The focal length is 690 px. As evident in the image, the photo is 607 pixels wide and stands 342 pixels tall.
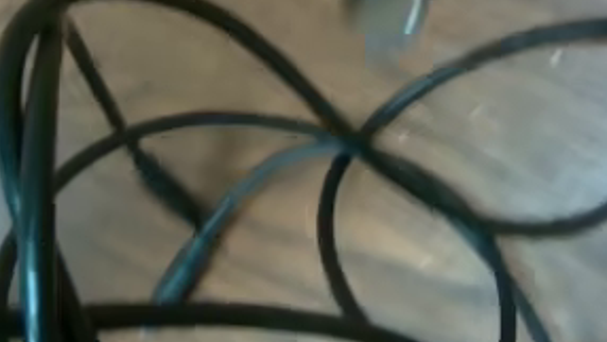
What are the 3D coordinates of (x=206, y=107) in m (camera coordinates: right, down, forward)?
(-0.038, -0.025, 0.267)

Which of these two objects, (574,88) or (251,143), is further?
(251,143)

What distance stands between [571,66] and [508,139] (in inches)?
1.08

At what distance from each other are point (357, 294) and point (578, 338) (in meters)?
0.067

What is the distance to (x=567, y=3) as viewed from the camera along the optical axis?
217 millimetres

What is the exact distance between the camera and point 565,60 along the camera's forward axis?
216 millimetres

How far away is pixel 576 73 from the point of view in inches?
8.44

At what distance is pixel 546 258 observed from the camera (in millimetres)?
212

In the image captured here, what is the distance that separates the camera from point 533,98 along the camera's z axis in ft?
0.716

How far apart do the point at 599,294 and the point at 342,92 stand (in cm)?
10.2

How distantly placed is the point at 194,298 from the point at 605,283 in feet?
0.457

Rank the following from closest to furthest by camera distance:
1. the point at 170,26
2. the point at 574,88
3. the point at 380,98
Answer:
the point at 574,88 < the point at 380,98 < the point at 170,26

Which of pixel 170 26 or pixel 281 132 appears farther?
pixel 170 26

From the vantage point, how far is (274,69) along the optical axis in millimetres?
256

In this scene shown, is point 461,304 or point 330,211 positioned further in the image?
point 330,211

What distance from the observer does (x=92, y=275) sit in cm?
28.2

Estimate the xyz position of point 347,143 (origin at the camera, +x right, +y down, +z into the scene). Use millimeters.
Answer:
(14, -9, 241)

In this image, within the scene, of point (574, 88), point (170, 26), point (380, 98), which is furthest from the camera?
point (170, 26)

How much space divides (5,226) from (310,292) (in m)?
0.156

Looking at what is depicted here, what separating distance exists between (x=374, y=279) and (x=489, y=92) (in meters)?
0.070

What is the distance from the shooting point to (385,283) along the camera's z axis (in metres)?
0.230

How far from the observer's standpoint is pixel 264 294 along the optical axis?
0.811 feet

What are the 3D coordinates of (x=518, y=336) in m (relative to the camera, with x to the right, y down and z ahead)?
(0.063, 0.049, 0.212)
